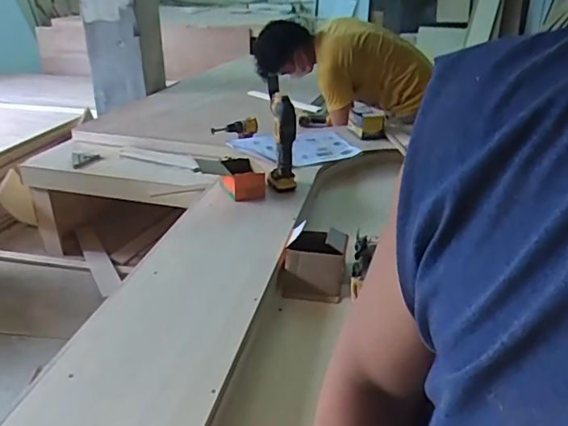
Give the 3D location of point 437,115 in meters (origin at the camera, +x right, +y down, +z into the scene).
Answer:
(0.080, -0.051, 0.263)

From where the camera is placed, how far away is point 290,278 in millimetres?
1088

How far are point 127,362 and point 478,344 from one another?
739 mm

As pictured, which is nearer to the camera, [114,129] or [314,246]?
[314,246]

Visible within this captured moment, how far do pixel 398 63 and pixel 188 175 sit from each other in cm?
106.2

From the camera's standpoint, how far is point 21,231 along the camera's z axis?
263.1 cm

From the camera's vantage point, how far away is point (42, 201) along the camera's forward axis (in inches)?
96.70

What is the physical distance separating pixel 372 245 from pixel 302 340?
1.144ft

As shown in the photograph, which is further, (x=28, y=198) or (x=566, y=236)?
(x=28, y=198)

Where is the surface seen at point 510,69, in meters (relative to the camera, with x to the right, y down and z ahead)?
(0.108, -0.068, 0.240)

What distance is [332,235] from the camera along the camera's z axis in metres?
1.13

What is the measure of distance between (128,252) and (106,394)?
1.81 m

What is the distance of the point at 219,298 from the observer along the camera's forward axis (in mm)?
1053

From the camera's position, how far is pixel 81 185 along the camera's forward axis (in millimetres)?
2308

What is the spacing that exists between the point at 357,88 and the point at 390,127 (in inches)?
13.40

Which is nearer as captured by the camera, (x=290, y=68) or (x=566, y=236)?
(x=566, y=236)

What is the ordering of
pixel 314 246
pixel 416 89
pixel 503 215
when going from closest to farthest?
pixel 503 215 → pixel 314 246 → pixel 416 89

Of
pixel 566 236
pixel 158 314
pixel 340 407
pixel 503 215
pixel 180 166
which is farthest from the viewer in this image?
pixel 180 166

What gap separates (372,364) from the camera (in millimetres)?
397

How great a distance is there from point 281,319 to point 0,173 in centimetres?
211.8

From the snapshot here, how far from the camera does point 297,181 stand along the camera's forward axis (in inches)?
58.55

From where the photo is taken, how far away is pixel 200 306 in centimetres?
102.6

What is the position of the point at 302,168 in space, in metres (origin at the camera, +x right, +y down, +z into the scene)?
(0.060, -0.142, 1.602)
